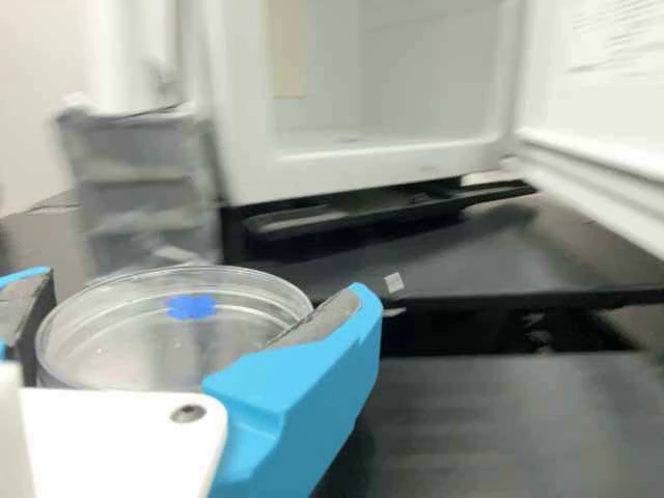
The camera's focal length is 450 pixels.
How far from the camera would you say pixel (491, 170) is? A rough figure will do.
50 cm
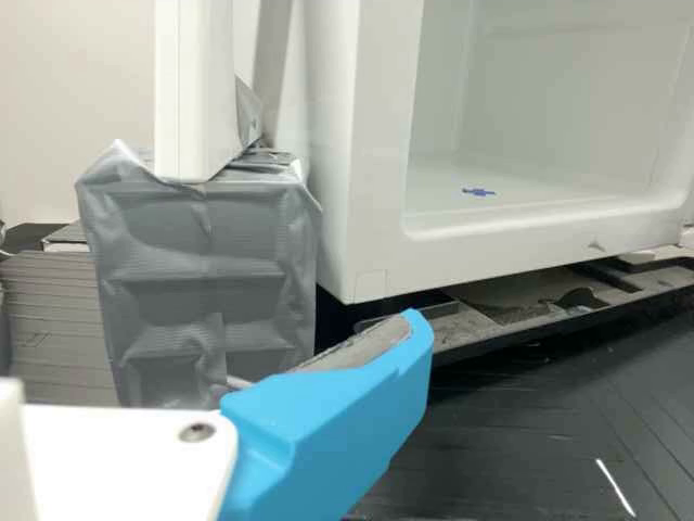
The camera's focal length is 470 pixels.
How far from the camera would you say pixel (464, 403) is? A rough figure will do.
24 cm
